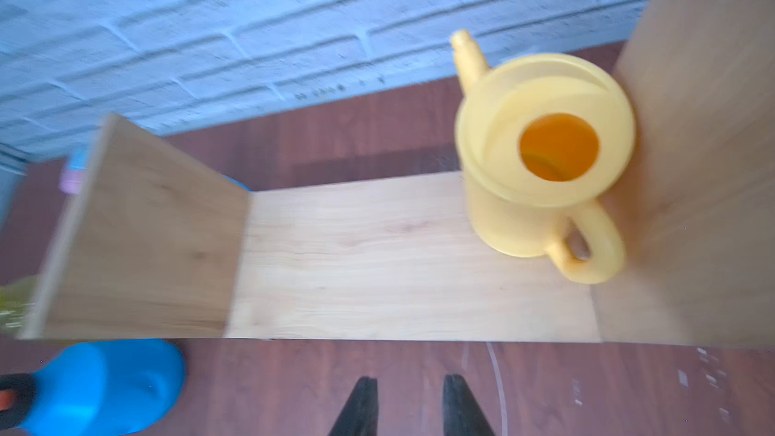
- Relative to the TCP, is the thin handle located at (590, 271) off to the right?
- Yes.
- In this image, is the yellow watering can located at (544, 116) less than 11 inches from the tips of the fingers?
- Yes.
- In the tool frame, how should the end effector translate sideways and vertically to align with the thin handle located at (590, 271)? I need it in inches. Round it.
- 4 inches right and 1 inch down.
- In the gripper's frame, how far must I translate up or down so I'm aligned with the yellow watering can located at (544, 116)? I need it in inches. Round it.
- 2 inches up.
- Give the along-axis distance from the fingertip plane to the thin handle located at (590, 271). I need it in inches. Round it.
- Around 4 inches.
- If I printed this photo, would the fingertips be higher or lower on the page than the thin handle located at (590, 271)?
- The fingertips are lower in the photo.
